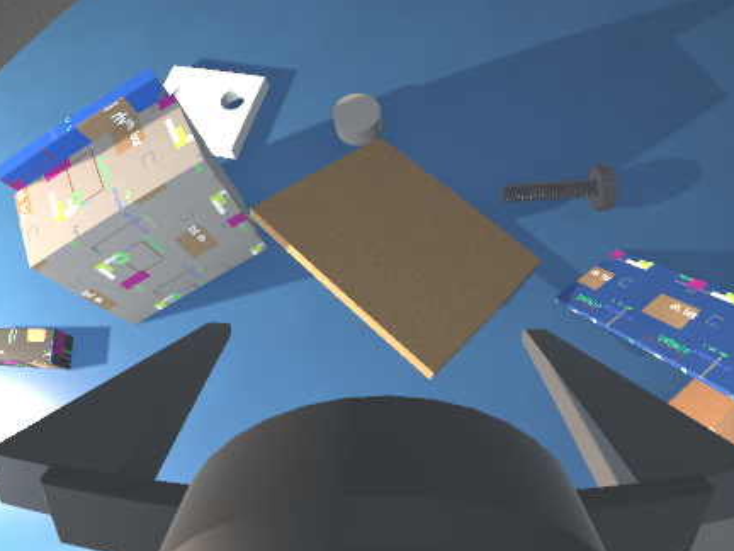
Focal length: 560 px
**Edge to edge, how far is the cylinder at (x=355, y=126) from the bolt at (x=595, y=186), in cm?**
About 12.2 centimeters

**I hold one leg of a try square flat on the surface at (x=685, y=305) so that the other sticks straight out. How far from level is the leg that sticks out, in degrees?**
About 41 deg

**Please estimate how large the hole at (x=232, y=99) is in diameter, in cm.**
About 2.5 centimeters

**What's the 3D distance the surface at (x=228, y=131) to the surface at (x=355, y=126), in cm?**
About 12.2 centimeters

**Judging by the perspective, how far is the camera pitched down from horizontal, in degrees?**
About 70 deg

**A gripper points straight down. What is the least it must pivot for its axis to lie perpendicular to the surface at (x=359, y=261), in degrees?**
About 26 deg

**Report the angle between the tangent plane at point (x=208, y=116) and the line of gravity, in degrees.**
About 90 deg

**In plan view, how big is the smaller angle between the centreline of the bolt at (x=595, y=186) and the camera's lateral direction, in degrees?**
About 2 deg

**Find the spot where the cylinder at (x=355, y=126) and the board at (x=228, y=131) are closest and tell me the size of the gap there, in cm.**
About 8.2 centimeters

